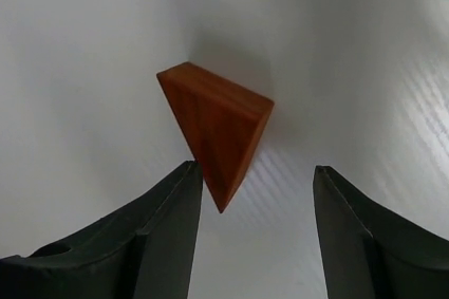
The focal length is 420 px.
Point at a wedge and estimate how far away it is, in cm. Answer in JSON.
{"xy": [217, 128], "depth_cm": 14.8}
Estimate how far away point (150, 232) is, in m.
0.087
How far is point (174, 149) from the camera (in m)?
0.188
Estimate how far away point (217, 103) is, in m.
0.145
